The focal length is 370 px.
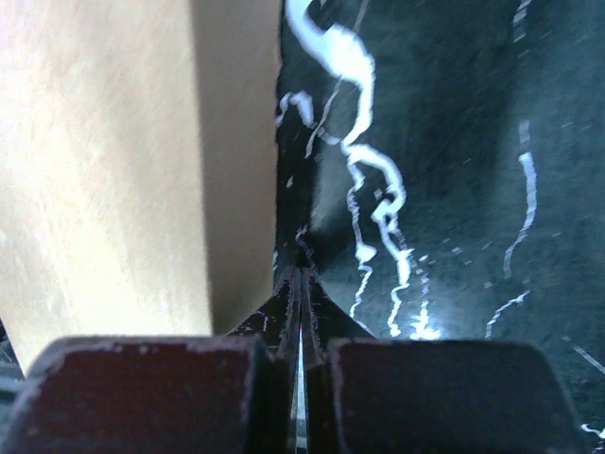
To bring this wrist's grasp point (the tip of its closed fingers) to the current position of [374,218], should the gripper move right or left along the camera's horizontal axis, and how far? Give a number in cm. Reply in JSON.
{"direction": "right", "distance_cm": 2.7}

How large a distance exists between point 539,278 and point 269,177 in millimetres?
101

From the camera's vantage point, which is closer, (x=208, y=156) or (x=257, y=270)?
(x=208, y=156)

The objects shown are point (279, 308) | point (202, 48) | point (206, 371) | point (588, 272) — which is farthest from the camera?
point (588, 272)

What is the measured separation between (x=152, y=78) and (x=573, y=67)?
0.358ft

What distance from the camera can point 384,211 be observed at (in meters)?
0.134

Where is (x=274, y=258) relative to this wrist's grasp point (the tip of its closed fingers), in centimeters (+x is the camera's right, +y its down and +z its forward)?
(-1.2, -0.8, 0.7)

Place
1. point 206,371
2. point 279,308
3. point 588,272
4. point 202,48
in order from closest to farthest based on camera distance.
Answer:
point 206,371 < point 202,48 < point 279,308 < point 588,272

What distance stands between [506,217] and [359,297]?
63 mm

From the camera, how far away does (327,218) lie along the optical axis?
0.463 feet

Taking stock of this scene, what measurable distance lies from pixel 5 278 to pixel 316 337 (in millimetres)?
116

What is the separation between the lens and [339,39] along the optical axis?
114mm

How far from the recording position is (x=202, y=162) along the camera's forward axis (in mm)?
85

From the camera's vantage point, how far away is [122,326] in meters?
0.119

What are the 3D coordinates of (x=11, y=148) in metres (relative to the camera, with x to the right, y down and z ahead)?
(-0.079, -0.022, 0.098)

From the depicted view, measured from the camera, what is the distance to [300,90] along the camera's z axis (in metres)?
0.124

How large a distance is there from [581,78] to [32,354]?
0.209m

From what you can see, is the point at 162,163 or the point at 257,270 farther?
the point at 257,270

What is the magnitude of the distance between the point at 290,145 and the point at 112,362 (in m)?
0.109

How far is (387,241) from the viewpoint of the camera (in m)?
0.139

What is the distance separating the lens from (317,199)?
0.139 m

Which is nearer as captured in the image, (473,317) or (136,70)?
(136,70)

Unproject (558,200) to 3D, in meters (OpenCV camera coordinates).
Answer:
(0.080, -0.010, 0.116)

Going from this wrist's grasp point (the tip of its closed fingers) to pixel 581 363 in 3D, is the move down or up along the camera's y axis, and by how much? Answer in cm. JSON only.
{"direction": "down", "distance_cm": 3.1}

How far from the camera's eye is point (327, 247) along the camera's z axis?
0.147 m

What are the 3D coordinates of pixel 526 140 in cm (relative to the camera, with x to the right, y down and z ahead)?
(6.7, -2.8, 11.2)

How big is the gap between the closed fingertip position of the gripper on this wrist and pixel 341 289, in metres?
0.018
